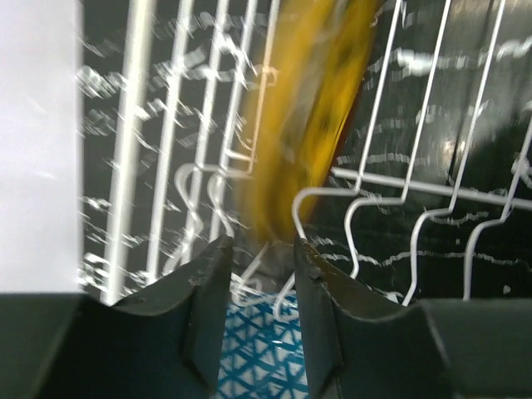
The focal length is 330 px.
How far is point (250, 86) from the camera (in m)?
0.281
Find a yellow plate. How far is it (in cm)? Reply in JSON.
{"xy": [305, 120], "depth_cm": 26.3}
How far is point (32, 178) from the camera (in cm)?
32.4
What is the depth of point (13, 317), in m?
0.032
